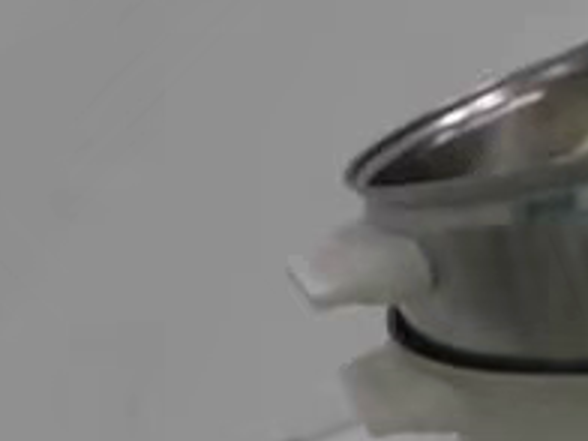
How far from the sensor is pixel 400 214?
39.0 cm

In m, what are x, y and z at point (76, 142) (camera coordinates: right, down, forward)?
(-0.154, -0.056, 0.691)

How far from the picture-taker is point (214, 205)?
0.72 m

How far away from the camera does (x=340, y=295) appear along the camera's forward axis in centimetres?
40.1

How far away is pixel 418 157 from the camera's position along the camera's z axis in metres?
0.52

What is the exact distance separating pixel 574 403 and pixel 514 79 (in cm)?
24.7

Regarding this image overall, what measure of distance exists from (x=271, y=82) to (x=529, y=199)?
1.297 feet

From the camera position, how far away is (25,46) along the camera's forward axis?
0.68 metres

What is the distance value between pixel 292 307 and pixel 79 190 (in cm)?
17.8

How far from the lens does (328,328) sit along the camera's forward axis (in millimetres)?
748

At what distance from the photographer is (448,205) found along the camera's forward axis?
36.6 centimetres

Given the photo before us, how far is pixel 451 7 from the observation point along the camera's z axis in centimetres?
73.9

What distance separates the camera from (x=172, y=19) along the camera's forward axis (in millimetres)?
696

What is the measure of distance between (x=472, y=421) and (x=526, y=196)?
109 millimetres

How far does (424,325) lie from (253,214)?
32.1 centimetres

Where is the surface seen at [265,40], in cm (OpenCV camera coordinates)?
(-2.3, -12.4, 71.2)

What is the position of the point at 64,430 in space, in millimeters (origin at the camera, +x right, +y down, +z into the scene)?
(-170, 156, 713)
